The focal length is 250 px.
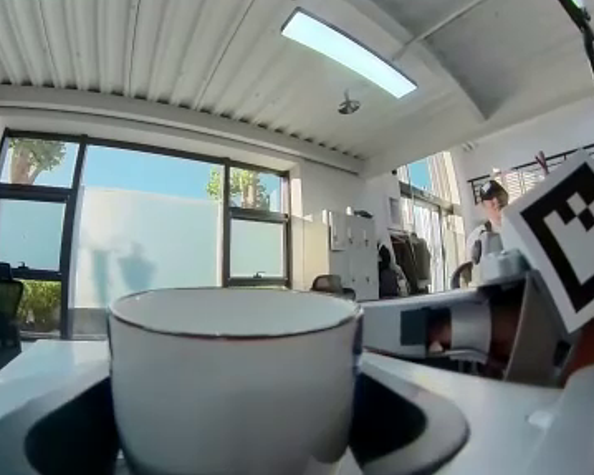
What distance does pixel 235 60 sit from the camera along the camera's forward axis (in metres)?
1.812

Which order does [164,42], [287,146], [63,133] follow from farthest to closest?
[287,146] → [63,133] → [164,42]

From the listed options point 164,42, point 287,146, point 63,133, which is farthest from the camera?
point 287,146

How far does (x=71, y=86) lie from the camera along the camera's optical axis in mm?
1523

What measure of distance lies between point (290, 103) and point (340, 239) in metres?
1.545

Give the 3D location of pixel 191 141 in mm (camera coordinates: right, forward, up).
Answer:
(-1100, 2431, 1064)

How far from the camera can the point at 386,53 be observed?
1898mm

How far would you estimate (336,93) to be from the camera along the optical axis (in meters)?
2.391

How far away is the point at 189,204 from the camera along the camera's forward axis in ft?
8.429

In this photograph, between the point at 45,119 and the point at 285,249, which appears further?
the point at 285,249

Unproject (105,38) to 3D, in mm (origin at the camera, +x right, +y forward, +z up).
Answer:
(-1330, 1224, 1568)

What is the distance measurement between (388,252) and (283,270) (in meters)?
1.602

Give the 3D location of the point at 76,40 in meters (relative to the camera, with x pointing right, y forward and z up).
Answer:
(-1.546, 1.123, 1.578)

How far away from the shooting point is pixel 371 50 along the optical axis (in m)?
1.488

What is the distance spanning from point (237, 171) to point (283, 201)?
0.745 meters

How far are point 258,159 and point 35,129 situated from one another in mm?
2602

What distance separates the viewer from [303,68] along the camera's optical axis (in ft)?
6.636

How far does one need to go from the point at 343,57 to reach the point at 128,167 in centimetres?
225.4

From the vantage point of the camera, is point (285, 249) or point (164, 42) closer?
point (164, 42)

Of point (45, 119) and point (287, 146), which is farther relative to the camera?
point (287, 146)

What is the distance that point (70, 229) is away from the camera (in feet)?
5.666

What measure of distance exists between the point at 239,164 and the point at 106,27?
6.748ft

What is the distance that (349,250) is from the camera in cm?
293.4
